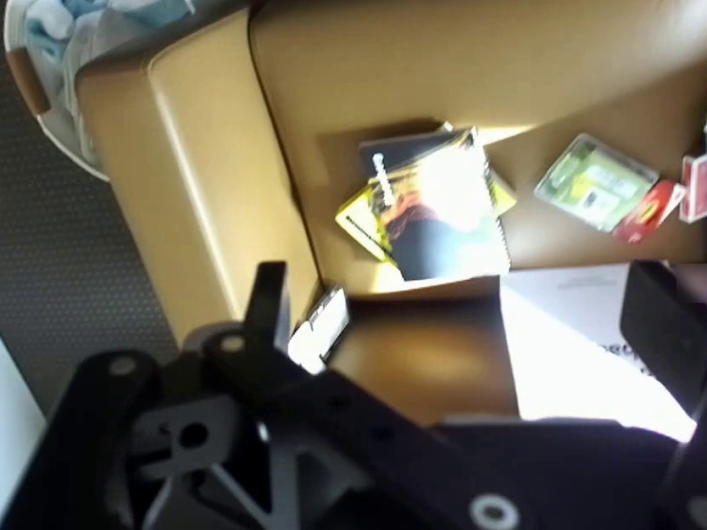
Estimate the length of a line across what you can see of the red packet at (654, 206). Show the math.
Real size ~ 9.6 cm
Opposite edges: (625, 241), (676, 182)
Size in pixels = sqrt((676 - 625)**2 + (241 - 182)**2) = 78 px
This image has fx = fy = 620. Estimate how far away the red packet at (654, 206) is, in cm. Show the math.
Distance = focal length * real size / size in pixels = 620 * 9.6 / 78 = 76.3 cm
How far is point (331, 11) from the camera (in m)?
0.804
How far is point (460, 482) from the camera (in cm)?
7.4
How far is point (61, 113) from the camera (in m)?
1.105
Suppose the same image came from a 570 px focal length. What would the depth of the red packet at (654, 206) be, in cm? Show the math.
Distance = focal length * real size / size in pixels = 570 * 9.6 / 78 = 70.2 cm
